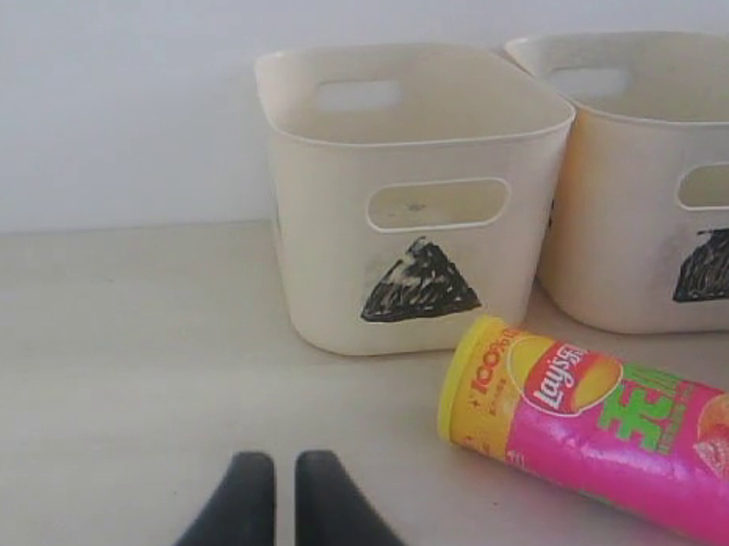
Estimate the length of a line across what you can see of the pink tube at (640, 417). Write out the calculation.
Real size ≈ 6.1 cm
Edge pixels: (608, 501), (659, 371)
Size in pixels = √((659 - 608)² + (501 - 371)²) = 140 px
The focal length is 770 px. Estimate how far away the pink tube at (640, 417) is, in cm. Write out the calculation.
Distance from the camera = focal length · real size / size in pixels = 770 · 6.1 / 140 = 33.5 cm
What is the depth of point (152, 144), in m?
0.651
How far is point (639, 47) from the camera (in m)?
0.619
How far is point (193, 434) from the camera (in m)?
0.432
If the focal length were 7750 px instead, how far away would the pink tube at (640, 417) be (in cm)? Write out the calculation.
Distance from the camera = focal length · real size / size in pixels = 7750 · 6.1 / 140 = 337.7 cm
